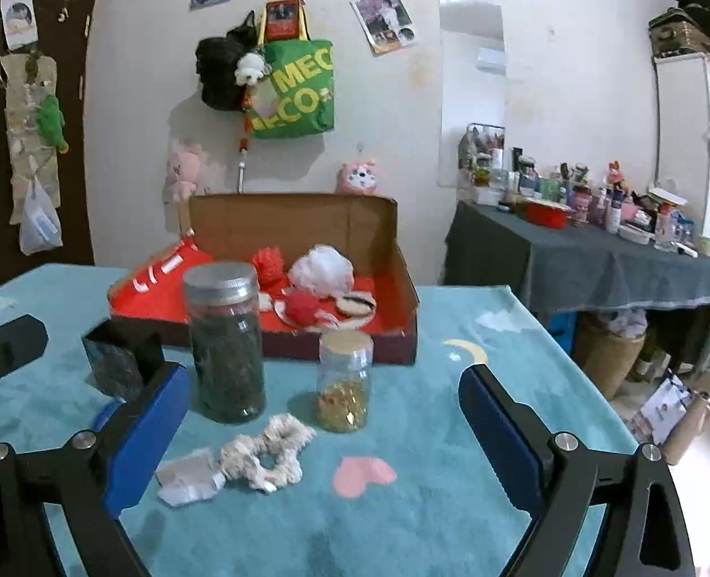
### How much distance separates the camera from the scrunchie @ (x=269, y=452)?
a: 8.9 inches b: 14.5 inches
a: 8.9 inches

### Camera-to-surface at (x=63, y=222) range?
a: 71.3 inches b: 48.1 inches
b: 48.1 inches

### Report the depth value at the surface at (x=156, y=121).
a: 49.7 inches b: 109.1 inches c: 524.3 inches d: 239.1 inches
a: 49.7 inches

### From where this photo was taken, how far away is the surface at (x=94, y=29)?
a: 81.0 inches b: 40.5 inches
b: 40.5 inches

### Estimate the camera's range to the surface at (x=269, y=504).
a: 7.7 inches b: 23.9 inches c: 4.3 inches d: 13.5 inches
a: 7.7 inches

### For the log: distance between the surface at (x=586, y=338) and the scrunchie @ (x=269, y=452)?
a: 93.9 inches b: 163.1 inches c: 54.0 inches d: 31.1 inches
c: 54.0 inches

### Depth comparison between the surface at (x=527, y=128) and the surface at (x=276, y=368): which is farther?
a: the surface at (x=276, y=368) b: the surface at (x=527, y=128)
b: the surface at (x=527, y=128)

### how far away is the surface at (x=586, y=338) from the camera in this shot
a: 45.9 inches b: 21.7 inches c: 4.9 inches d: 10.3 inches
a: 45.9 inches

